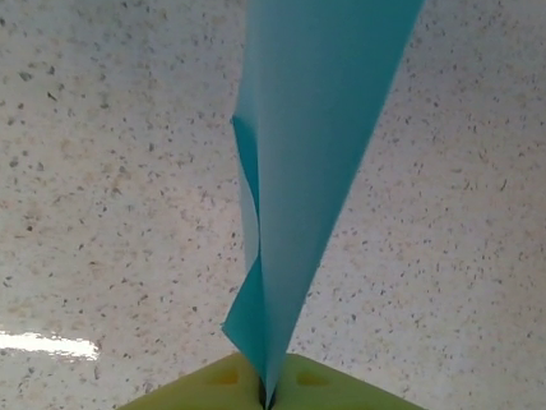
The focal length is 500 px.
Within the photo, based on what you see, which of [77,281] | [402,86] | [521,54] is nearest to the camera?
[77,281]

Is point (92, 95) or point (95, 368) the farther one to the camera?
point (95, 368)

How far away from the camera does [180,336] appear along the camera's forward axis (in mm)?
243

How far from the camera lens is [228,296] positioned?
250 mm

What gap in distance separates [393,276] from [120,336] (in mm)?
157

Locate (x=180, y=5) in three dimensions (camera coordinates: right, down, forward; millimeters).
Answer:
(-40, -86, 213)

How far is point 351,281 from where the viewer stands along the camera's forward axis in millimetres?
284

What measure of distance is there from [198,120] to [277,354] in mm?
164

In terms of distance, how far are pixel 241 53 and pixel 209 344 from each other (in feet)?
0.468

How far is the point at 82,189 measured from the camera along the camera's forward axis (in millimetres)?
210

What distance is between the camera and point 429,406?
33.2 centimetres

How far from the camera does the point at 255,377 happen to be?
8.0 centimetres

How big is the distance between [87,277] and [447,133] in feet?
0.698

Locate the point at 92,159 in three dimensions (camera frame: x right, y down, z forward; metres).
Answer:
(-0.077, -0.020, 0.210)

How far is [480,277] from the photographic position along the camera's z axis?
1.087ft

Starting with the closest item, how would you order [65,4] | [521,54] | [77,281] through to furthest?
[65,4] → [77,281] → [521,54]

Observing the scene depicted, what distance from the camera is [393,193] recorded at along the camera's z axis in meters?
0.285

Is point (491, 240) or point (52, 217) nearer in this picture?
point (52, 217)

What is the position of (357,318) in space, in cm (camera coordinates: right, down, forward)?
(4.9, 6.5, 29.1)

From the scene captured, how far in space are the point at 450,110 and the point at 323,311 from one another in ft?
0.452

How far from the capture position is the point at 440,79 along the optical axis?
0.285 metres

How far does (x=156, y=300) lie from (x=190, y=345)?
0.100 feet
